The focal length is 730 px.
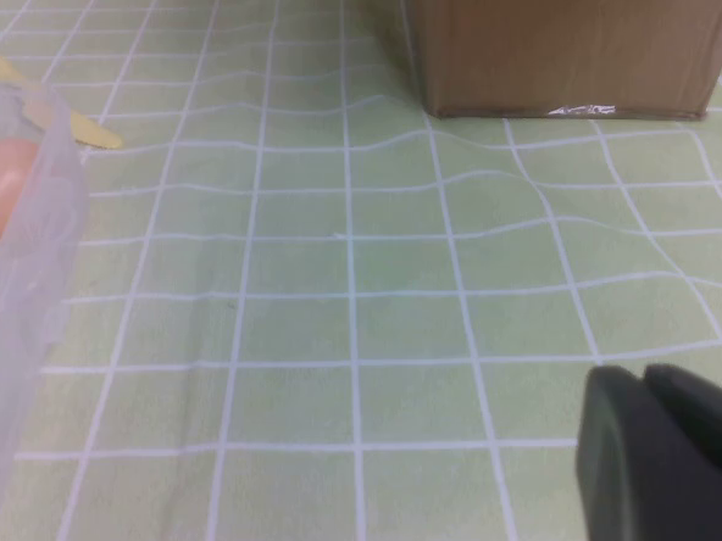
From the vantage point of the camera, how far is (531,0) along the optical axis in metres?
0.37

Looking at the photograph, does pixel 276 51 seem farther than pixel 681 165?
Yes

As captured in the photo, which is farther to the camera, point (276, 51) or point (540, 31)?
point (276, 51)

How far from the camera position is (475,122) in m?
0.42

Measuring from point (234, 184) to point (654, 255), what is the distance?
0.20m

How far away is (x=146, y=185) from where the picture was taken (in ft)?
1.24

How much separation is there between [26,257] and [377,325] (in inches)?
5.34

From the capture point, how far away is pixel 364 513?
0.791 feet

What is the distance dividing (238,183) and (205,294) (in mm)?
82

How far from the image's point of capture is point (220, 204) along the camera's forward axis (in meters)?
0.37

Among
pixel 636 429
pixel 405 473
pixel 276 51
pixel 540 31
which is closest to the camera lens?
pixel 636 429

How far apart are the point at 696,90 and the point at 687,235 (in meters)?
0.10

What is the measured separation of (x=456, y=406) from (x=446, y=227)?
106 millimetres

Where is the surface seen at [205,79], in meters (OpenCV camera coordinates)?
(-0.097, -0.119, 0.461)

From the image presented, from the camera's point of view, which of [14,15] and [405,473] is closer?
[405,473]

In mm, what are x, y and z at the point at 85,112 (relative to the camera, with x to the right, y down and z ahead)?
(-160, -92, 432)

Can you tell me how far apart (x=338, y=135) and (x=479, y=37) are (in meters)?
0.09

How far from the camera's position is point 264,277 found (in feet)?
1.07

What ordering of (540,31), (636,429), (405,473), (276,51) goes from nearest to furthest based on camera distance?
1. (636,429)
2. (405,473)
3. (540,31)
4. (276,51)

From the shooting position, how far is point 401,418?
0.884 ft

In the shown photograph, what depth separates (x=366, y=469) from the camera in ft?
0.83

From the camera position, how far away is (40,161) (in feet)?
0.95

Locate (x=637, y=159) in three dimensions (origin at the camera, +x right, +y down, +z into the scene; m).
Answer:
(0.145, -0.059, 0.391)
